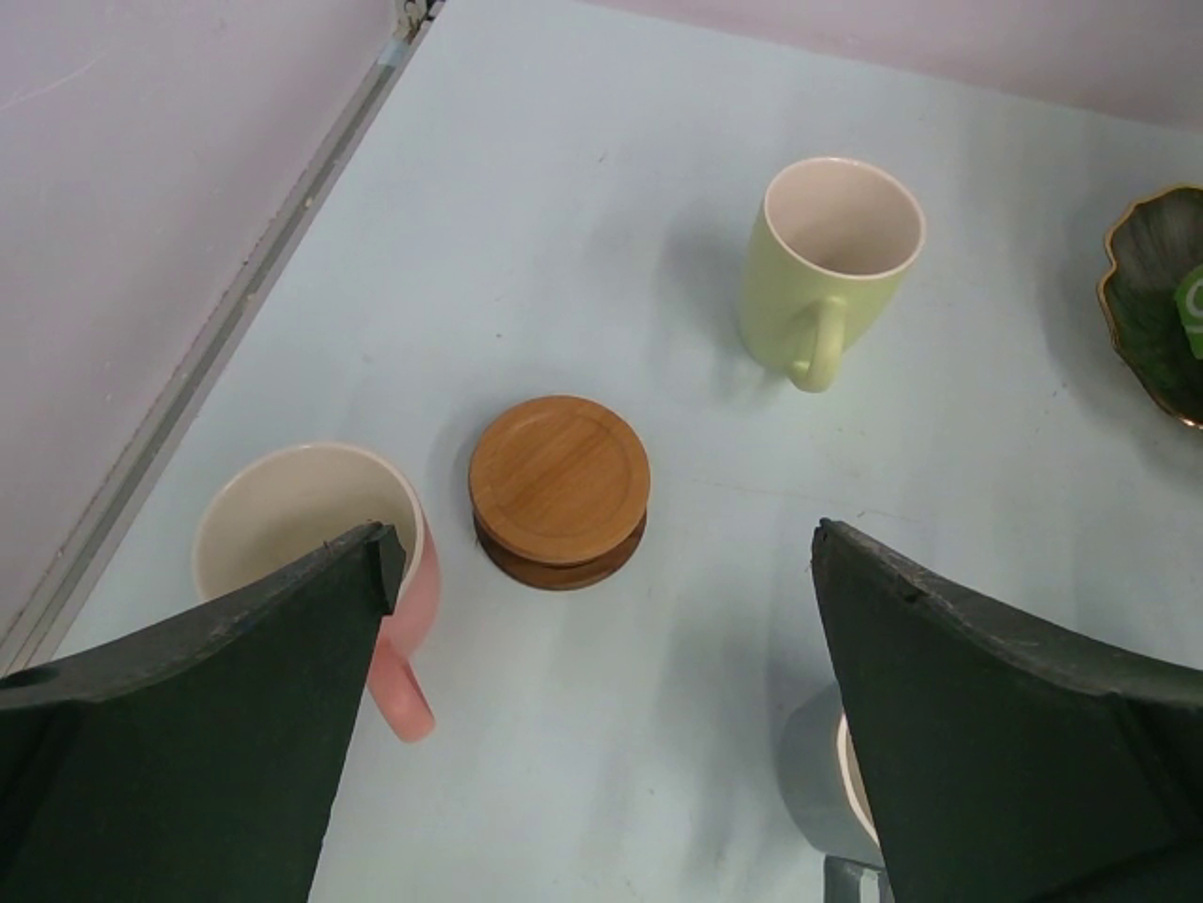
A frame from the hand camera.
### If the pink mug at (x=303, y=493) were pushed toward the left edge of the photo, would it get horizontally farther from the yellow-green mug at (x=837, y=234)?
Yes

### If this image were projected onto a see-through screen, is the pink mug at (x=303, y=493) on the right or left for viewers on the projector's side?
Left

